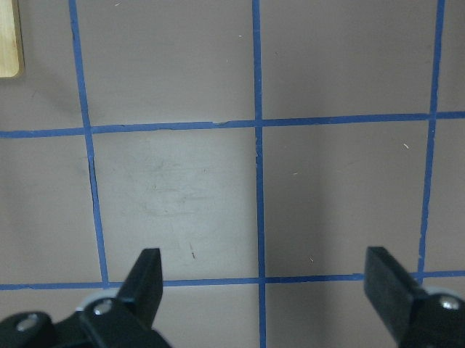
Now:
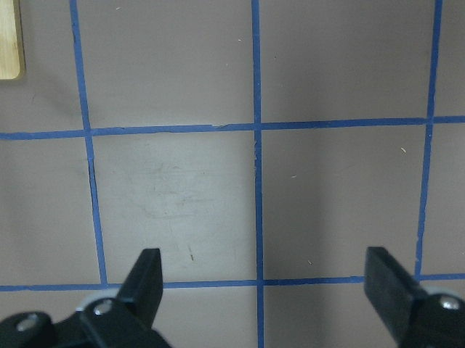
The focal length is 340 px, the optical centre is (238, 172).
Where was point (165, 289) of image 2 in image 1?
[166, 288]
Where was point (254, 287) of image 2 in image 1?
[256, 285]
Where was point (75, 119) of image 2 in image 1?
[74, 117]
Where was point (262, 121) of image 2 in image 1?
[263, 118]
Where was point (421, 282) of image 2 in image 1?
[423, 280]
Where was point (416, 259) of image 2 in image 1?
[419, 256]
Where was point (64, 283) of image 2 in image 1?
[65, 282]
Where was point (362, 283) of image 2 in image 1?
[362, 282]
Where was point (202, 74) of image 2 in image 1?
[202, 70]
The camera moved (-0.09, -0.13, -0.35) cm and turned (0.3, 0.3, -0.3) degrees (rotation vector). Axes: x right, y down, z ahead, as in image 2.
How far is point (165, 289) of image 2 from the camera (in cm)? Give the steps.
Match in image 1: (166, 288)
Lens distortion: small
Corrected for the turn = (166, 288) rotated by (-0.3, -0.3, 0.3) degrees = (163, 290)
Shift in x = 163 - 165 = -2 px, too small to triangulate
Depth ≈ 51.8 cm
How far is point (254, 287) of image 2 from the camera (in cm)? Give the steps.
Match in image 1: (256, 285)
Lens distortion: small
Corrected for the turn = (256, 285) rotated by (-0.3, -0.3, 0.3) degrees = (254, 287)
Shift in x = 254 - 254 = 0 px, too small to triangulate
Depth ≈ 51.7 cm
